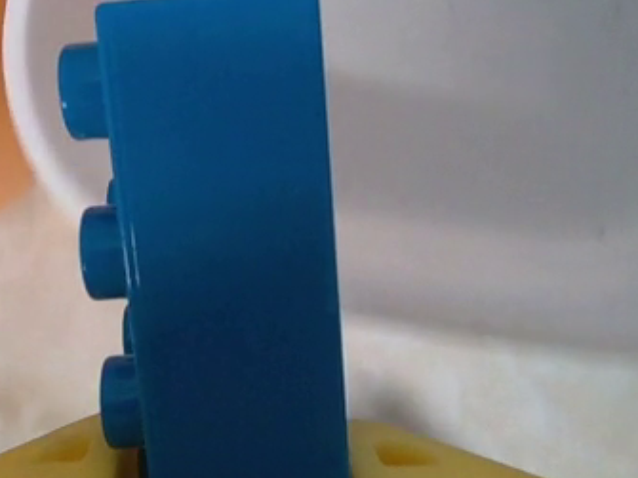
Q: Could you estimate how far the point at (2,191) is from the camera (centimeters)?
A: I'd say 19.0 cm.
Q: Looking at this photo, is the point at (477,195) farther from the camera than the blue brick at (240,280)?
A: Yes
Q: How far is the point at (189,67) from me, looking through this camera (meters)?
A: It's about 0.063 m away.
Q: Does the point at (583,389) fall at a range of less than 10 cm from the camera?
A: No
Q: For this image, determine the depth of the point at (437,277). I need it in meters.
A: I'd estimate 0.197 m.
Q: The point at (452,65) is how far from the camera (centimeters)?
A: The camera is 19.3 cm from the point at (452,65).
